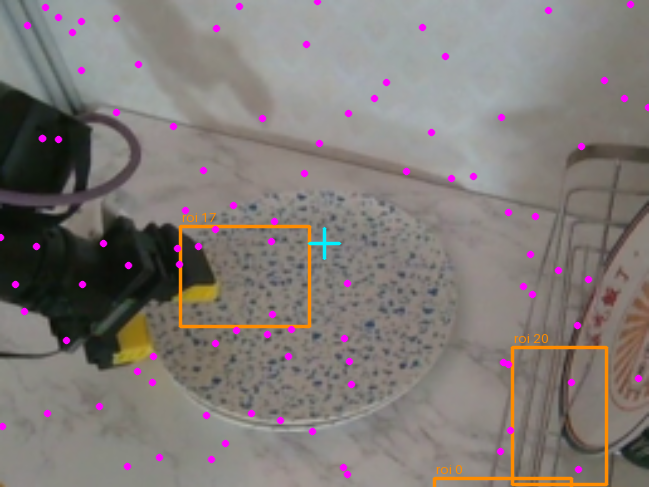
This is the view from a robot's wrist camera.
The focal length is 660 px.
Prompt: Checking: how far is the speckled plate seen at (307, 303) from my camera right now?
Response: Approx. 0.542 m

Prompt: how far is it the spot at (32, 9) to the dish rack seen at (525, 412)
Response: Approx. 0.704 m

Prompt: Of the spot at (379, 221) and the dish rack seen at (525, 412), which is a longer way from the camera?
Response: The spot at (379, 221)

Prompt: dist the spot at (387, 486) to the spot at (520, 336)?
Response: Approx. 0.157 m

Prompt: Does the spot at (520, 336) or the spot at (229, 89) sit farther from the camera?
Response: The spot at (229, 89)

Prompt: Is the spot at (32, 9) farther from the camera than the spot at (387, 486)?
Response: Yes

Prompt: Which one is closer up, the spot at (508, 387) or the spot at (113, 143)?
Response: The spot at (508, 387)

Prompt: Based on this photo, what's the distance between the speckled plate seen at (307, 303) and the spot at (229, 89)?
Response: Approx. 0.282 m

